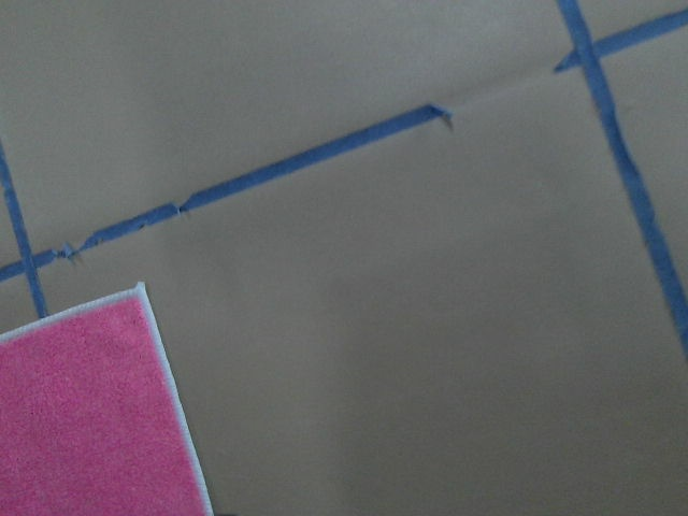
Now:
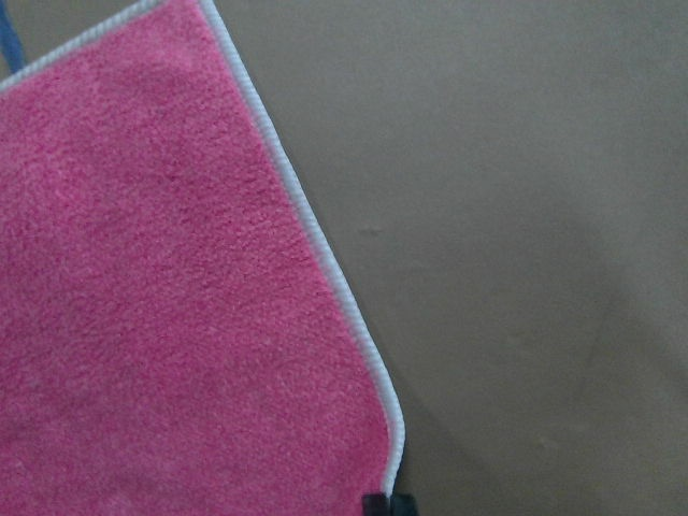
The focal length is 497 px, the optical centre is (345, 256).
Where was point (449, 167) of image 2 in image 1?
[262, 428]
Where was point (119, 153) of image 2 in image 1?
[93, 381]
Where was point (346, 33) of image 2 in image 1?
[218, 342]
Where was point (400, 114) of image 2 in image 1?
[240, 393]
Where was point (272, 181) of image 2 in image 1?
[171, 416]
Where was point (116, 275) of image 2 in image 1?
[86, 448]
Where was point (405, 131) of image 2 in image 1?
[242, 404]
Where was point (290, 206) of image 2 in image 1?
[178, 432]
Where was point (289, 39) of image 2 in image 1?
[188, 337]
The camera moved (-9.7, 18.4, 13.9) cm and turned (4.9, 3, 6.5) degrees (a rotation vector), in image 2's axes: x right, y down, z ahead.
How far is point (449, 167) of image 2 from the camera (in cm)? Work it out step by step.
In image 1: (262, 428)
Lens distortion: small
With the camera's turn undone = (262, 428) rotated by (-4.9, -3, -6.5) degrees = (255, 489)
Parallax in y = 489 - 167 = 322 px
Pixels from centre = 489 - 256 = 233 px
Depth = (focal length * move down - pixels from centre * move ahead) / parallax = (497 * 18.4 - 233 * 13.9) / 322 = (9144.8 - 3238.7) / 322 = 5906.1 / 322 = 18.3 cm
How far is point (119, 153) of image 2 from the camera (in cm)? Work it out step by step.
In image 1: (93, 381)
Lens distortion: small
With the camera's turn undone = (93, 381) rotated by (-4.9, -3, -6.5) degrees = (71, 463)
Parallax in y = 463 - 153 = 310 px
Pixels from centre = 463 - 256 = 207 px
Depth = (focal length * move down - pixels from centre * move ahead) / parallax = (497 * 18.4 - 207 * 13.9) / 310 = (9144.8 - 2877.3) / 310 = 6267.5 / 310 = 20.2 cm
